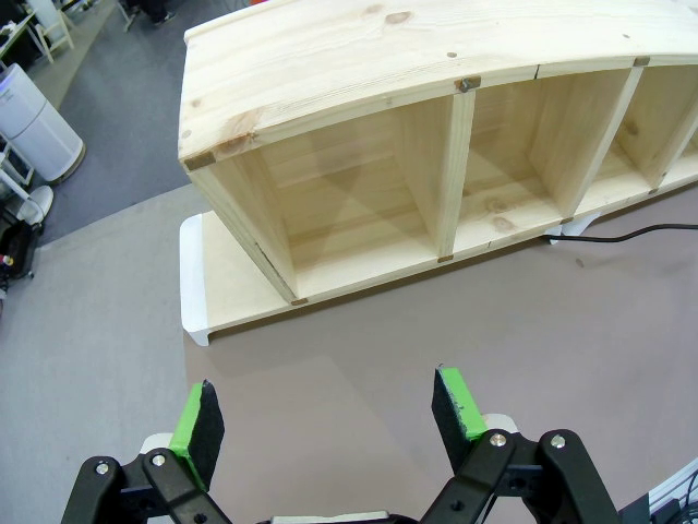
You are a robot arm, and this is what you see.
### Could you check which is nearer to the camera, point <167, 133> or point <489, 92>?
Point <489, 92> is nearer the lens.

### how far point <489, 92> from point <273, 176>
Just about 321 millimeters.

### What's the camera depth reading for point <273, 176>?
Point <273, 176> sits about 535 millimeters away.

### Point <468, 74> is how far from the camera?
Looks like 239 millimeters.

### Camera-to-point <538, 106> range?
The depth is 440 millimeters.

